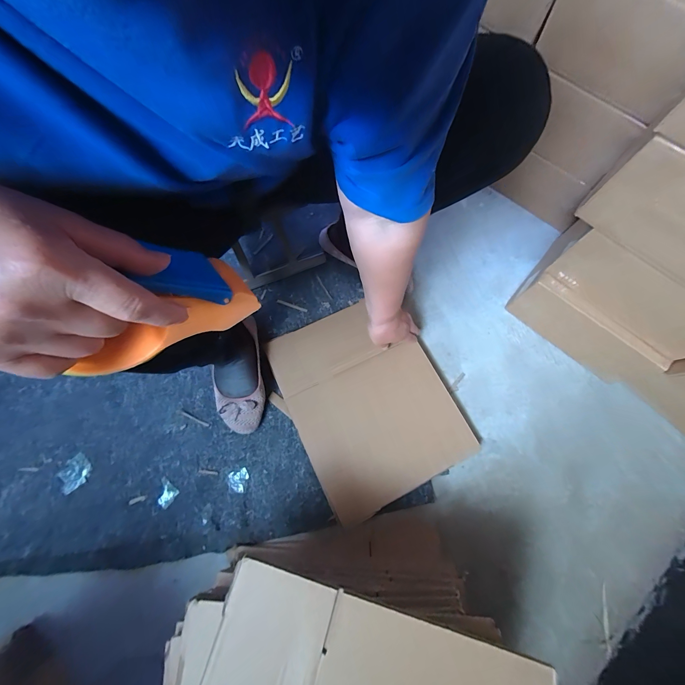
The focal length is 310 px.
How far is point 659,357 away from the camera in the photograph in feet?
1.699

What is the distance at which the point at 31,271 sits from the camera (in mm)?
141

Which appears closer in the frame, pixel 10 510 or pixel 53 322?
pixel 53 322

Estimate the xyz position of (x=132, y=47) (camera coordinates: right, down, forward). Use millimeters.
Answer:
(-102, -143, 149)

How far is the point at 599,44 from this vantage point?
19.48 inches

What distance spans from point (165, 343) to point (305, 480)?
16.71 inches

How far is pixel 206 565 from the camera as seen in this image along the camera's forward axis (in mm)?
559

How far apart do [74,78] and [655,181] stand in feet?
1.879

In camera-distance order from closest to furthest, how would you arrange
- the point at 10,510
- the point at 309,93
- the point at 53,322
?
the point at 53,322, the point at 309,93, the point at 10,510

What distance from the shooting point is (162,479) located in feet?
1.905

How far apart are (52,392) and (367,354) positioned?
0.648 metres

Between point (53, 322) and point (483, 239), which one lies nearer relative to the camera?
point (53, 322)

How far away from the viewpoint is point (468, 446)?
0.582 metres

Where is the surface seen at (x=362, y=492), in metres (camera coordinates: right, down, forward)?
(0.035, 0.267, 0.546)

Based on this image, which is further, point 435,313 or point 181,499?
point 435,313

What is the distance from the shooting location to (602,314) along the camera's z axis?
53.5cm

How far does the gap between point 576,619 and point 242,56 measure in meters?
0.851

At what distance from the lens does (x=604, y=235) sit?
18.11 inches

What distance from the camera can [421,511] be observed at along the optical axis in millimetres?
579

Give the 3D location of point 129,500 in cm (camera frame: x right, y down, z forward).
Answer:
(-39.7, 29.3, 57.1)

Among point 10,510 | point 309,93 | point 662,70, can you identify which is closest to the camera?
point 309,93

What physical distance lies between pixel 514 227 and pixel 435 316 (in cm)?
30.6

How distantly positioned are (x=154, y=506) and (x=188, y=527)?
0.079m
